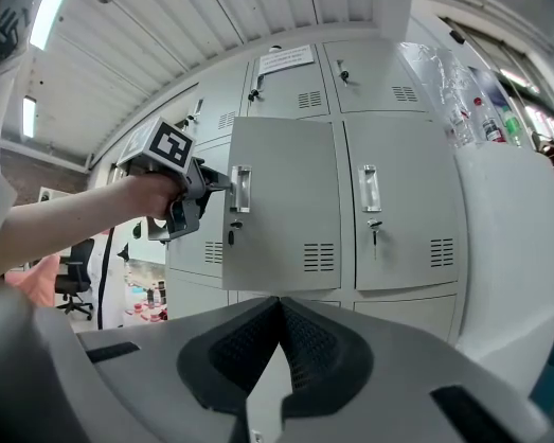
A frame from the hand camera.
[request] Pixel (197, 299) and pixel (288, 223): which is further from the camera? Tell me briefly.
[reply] Looks like pixel (197, 299).
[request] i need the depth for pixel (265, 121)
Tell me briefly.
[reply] 37.2 cm or so.
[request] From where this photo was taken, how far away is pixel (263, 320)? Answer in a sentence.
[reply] I'd say 8.8 cm.
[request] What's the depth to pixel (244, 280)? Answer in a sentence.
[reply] I'd estimate 32.7 cm.
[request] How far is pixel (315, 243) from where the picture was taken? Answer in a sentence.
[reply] Pixel (315, 243) sits about 34.4 cm away.
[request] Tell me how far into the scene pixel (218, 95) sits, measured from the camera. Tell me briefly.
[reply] Maybe 53.5 cm.
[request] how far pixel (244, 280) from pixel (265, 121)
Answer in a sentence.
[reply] I get 38.8 cm.
